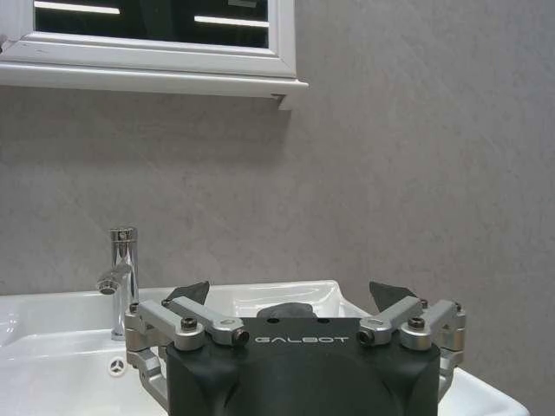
Which is nearer in depth, the point at (x=260, y=55) or the point at (x=319, y=163)? -> I'd say the point at (x=260, y=55).
From the camera's point of view, is the point at (x=21, y=177) or the point at (x=453, y=73) farther away? -> Probably the point at (x=453, y=73).
Compute the norm of the vector from the point at (x=260, y=55) to the point at (x=21, y=177). (Unit: m) -> Approximately 0.495 meters.
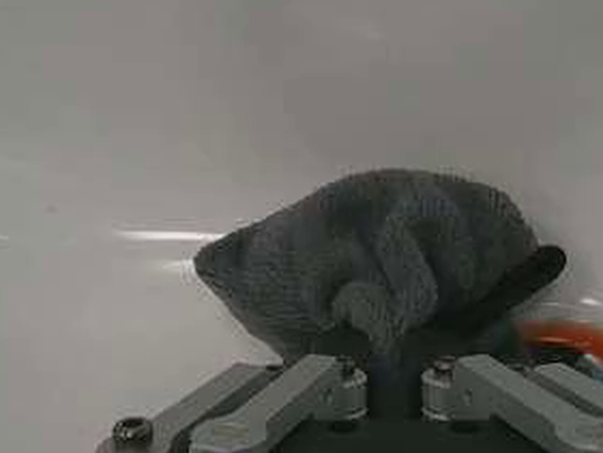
Which is nearer in depth, the point at (x=462, y=402) or the point at (x=230, y=56)? -> I'd say the point at (x=462, y=402).
From the camera's point of view, is the point at (x=155, y=224) or the point at (x=505, y=413) farther away? -> Probably the point at (x=155, y=224).
Compute the norm of the vector from the point at (x=505, y=413) to the point at (x=39, y=37). (Unit: m) -> Approximately 0.181 meters.
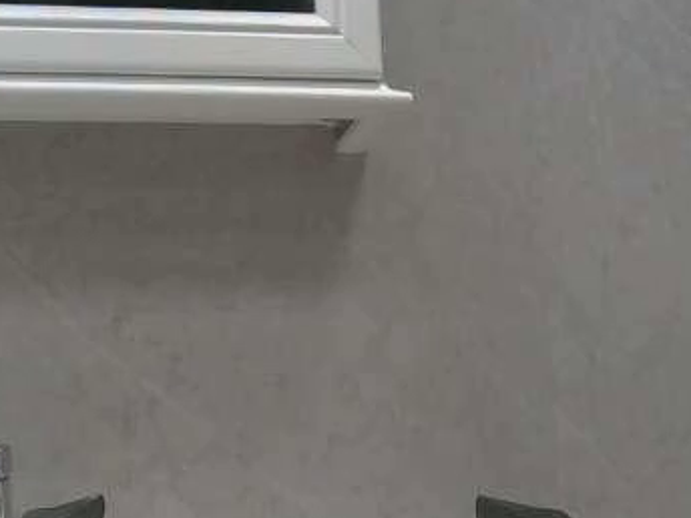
Which is nearer in depth, the point at (x=589, y=322) or the point at (x=268, y=516)? -> I'd say the point at (x=268, y=516).
Compute the norm of the vector from the point at (x=268, y=516) to the point at (x=294, y=394). (Unit: m) -> Approximately 0.107 meters.
